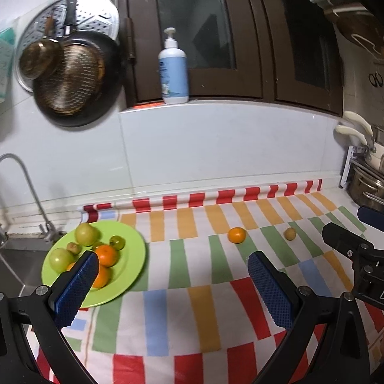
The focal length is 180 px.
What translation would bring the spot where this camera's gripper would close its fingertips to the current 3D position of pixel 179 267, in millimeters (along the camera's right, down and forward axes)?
(-7, 88, 164)

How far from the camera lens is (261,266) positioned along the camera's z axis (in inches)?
3.59

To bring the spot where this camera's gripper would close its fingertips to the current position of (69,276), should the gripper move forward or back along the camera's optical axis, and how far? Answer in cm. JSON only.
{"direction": "back", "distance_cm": 6.1}

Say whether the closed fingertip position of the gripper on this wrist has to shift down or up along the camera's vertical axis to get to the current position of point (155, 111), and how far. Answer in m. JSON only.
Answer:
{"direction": "up", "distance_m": 0.212}

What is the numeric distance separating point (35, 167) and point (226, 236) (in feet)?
1.672

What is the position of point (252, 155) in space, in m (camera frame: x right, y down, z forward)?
(0.154, -0.094, 0.437)

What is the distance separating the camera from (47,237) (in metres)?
0.318

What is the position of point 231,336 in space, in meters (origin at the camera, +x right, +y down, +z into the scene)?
(0.058, 0.188, 0.180)

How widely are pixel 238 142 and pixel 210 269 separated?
11.46 inches

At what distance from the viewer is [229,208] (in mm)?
441

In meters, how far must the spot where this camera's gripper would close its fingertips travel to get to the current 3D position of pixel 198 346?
0.162

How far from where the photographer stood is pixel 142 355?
154 mm

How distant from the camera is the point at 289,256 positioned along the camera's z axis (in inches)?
11.65

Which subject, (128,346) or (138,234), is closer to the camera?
(128,346)

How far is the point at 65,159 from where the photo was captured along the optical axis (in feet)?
1.186

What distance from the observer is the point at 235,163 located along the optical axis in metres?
0.442

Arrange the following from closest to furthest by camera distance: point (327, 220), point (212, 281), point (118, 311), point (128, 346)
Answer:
1. point (128, 346)
2. point (118, 311)
3. point (212, 281)
4. point (327, 220)

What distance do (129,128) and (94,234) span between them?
0.237 m

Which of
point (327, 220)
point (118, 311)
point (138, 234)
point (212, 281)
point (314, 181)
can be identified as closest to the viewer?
point (118, 311)

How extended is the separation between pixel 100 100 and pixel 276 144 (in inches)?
16.84

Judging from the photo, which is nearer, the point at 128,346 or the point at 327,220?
the point at 128,346

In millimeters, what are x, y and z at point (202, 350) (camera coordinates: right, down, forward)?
(20, 199, 164)

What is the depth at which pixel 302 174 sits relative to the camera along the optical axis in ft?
1.592

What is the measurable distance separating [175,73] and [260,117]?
0.219 m

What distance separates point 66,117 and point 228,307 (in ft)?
1.507

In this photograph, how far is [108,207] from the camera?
0.411 metres
